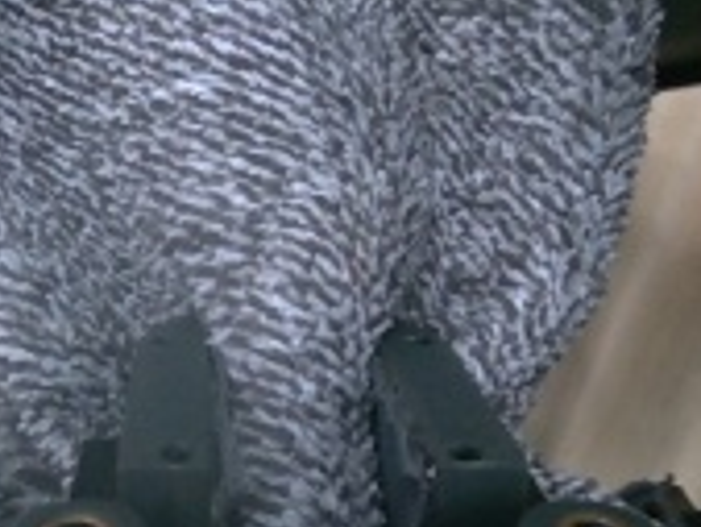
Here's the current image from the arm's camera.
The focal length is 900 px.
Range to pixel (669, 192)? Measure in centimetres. approx. 19.8 centimetres
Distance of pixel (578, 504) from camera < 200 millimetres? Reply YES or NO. YES
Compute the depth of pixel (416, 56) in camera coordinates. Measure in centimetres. approx. 9.9 centimetres
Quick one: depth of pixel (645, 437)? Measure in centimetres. approx. 16.8 centimetres
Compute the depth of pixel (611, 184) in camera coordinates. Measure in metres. approx. 0.099 metres
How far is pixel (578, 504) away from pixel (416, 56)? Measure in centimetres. approx. 4.9 centimetres
